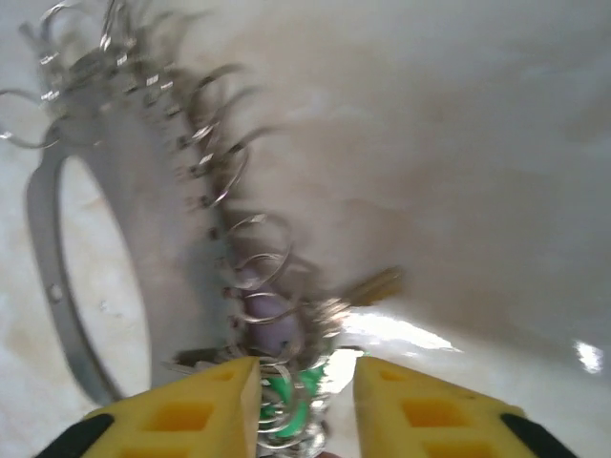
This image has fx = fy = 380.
**Point (382, 366) is how far from the camera? Roughly is fine.**
The camera is separated from point (382, 366) by 8 cm.

**The brass key blade at (377, 283) is how far from the camera? Roughly is fine.**
The camera is separated from the brass key blade at (377, 283) by 11 cm.

**Point (361, 229) is how far from the camera? Roughly is fine.**
The camera is separated from point (361, 229) by 11 cm.

**Point (330, 404) is how far from the camera? Roughly is fine.**
The camera is separated from point (330, 404) by 13 cm.

**Point (83, 100) is how far from the camera? Roughly is fine.**
The camera is separated from point (83, 100) by 14 cm.

